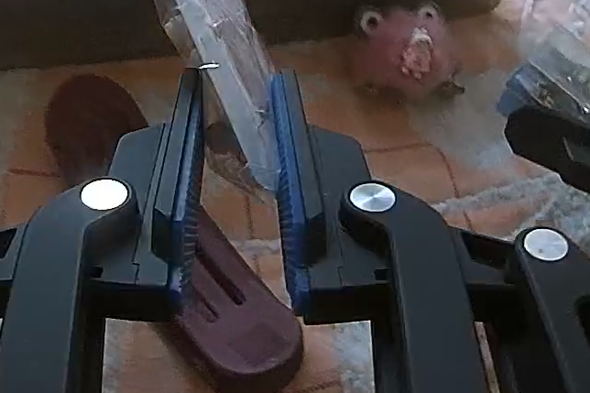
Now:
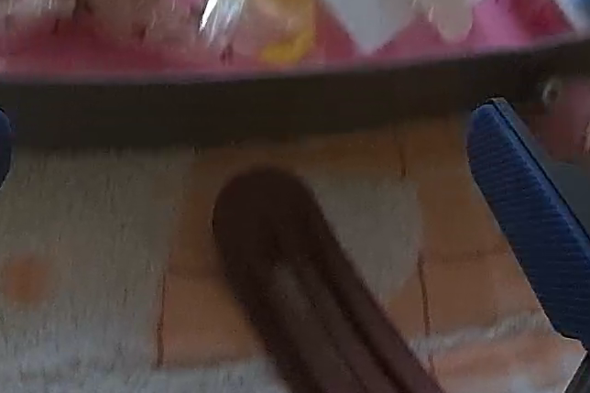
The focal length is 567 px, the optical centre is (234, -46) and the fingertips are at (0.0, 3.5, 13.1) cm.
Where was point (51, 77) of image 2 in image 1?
out of view
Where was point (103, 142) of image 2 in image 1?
out of view
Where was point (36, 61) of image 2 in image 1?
out of view
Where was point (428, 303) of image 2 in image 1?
[251, 207]
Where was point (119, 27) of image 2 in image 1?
out of view
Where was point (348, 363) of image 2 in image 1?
[169, 253]
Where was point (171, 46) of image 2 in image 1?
out of view
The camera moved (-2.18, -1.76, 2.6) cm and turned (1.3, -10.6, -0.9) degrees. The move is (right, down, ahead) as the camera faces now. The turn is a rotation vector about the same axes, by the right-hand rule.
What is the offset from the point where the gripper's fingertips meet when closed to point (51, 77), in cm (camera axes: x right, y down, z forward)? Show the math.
Match in image 1: out of view, so can't triangulate
Depth by eye ≈ 13.8 cm
Right of the camera ≈ -4.7 cm
Down from the camera ≈ 3.2 cm
Offset = (right, down, depth) − fingertips = (-4.7, 3.2, 13.8) − (0.0, 3.5, 13.1) = (-4.7, -0.3, 0.7) cm
Is that point where the fingertips would close? maybe
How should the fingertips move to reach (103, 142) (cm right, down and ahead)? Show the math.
Match in image 1: out of view, so can't triangulate
Depth by eye ≈ 15.9 cm
Right of the camera ≈ -3.9 cm
Down from the camera ≈ 5.6 cm
Offset = (right, down, depth) − fingertips = (-3.9, 5.6, 15.9) − (0.0, 3.5, 13.1) = (-3.9, 2.1, 2.8) cm
Is that point where the fingertips would close? no
